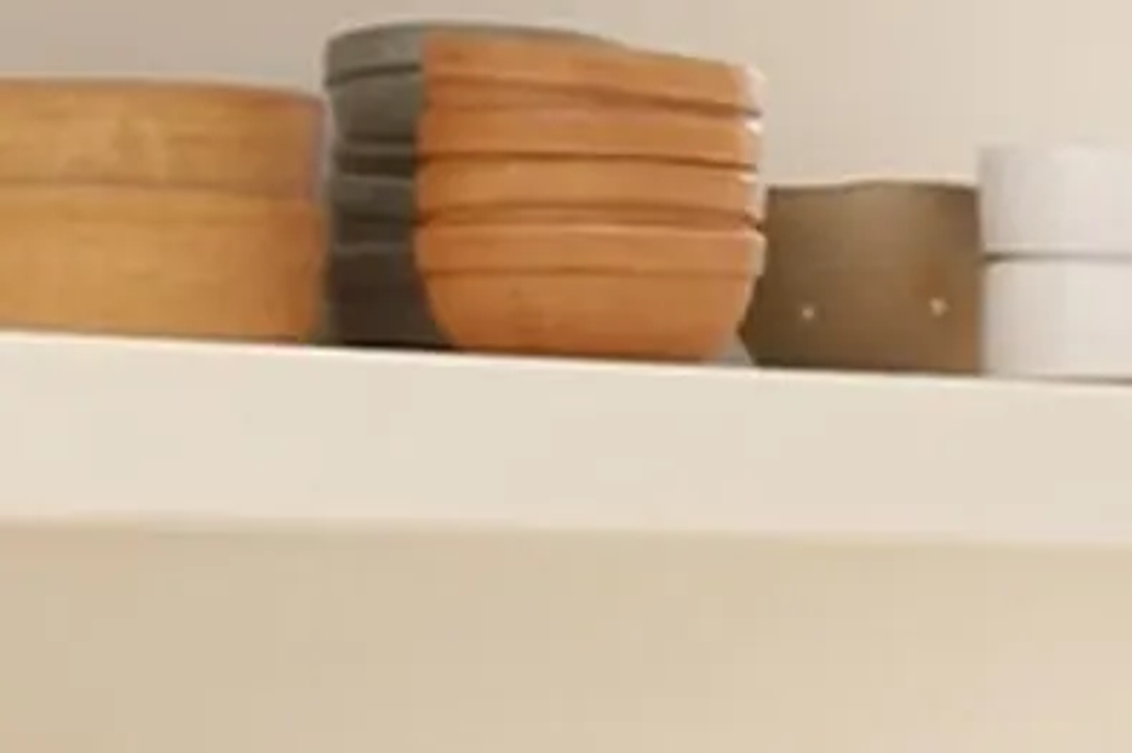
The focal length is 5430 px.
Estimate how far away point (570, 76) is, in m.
2.152
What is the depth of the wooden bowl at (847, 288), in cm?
227.1
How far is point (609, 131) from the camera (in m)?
2.148
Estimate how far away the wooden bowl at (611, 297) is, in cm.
215.2
